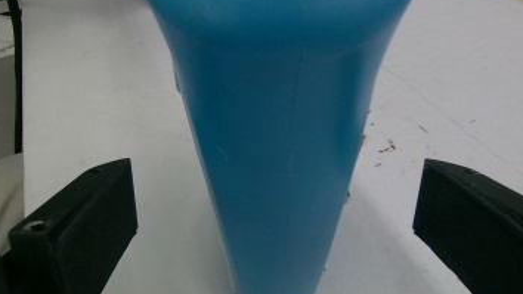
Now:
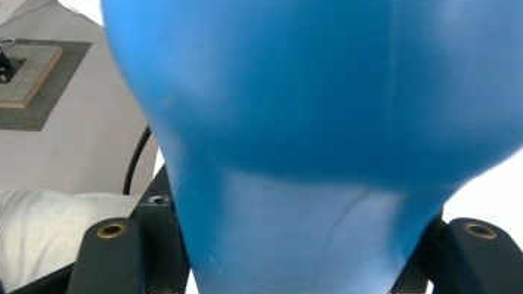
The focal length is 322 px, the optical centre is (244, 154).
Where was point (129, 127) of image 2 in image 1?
hidden
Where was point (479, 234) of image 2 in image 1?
on the gripper
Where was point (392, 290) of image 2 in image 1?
on the gripper
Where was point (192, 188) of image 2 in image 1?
on the gripper
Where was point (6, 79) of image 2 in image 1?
out of view
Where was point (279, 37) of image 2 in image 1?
out of view
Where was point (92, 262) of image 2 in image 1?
on the gripper
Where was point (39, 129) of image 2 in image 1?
out of view
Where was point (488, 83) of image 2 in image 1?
out of view
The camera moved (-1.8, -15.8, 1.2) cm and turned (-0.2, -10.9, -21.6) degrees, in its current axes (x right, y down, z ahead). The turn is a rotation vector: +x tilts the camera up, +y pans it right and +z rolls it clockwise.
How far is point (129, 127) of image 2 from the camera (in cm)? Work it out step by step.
Same point in image 1: hidden, so can't triangulate
Estimated depth ≈ 122.8 cm
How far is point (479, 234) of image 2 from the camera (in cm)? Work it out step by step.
Same point in image 1: it moves with the camera, so can't triangulate
Estimated depth ≈ 7.0 cm
